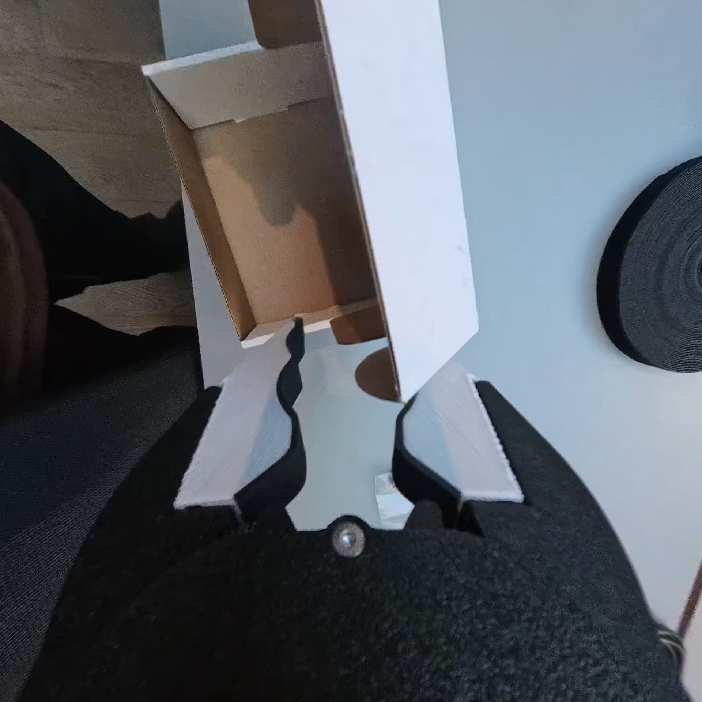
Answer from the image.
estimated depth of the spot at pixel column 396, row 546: 5 cm
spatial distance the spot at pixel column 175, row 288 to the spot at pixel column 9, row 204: 77 cm
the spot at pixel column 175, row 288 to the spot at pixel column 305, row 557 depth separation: 86 cm
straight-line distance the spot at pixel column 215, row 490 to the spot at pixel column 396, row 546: 4 cm
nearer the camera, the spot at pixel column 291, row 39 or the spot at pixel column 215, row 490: the spot at pixel column 215, row 490
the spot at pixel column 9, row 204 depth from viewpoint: 21 cm
